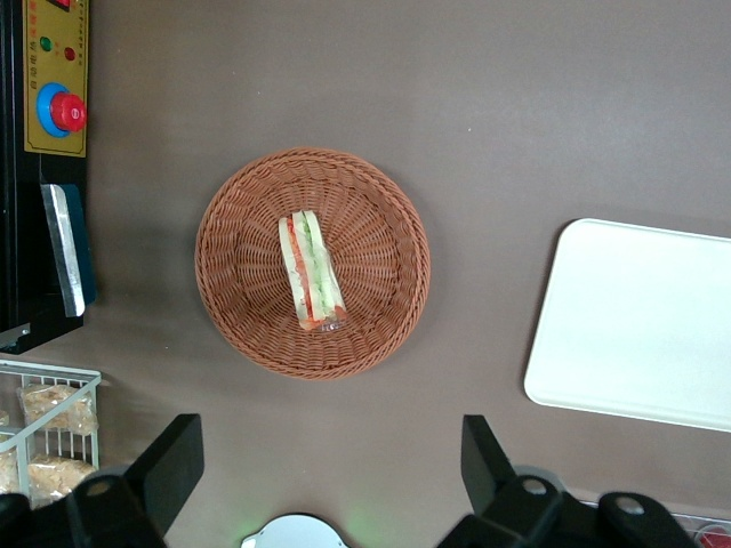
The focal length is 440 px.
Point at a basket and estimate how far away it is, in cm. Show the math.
Pixel: (229, 217)
Opposite edges: (195, 263), (430, 263)
Span in pixels = 430 - 195 = 235 px
Actual span ~ 29.2 cm
Distance from the camera = focal length * actual span / span in pixels = 440 * 29.2 / 235 = 54.7 cm
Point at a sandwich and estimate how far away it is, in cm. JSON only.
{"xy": [311, 271], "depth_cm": 51.0}
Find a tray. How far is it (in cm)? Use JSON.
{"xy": [640, 325], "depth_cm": 59.5}
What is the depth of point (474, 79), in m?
0.54
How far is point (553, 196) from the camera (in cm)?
56.4
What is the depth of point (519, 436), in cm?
64.9
